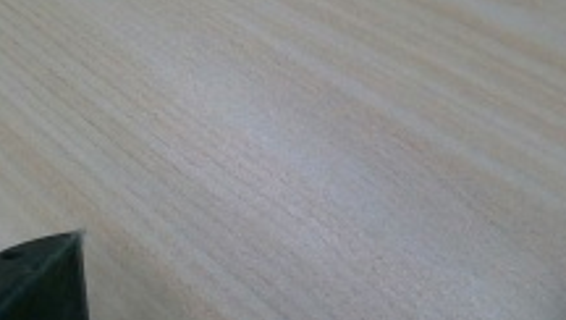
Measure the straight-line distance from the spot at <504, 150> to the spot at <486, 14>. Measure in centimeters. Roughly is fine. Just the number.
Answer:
4
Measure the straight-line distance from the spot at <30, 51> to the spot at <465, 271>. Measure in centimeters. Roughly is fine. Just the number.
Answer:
11
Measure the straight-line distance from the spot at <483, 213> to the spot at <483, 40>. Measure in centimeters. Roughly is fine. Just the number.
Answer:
5
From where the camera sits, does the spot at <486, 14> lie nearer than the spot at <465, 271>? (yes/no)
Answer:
no
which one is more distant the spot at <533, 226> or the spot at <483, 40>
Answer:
spot at <483, 40>
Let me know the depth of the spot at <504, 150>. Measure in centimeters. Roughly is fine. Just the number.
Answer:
12
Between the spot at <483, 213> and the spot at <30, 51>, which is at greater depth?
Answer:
spot at <30, 51>
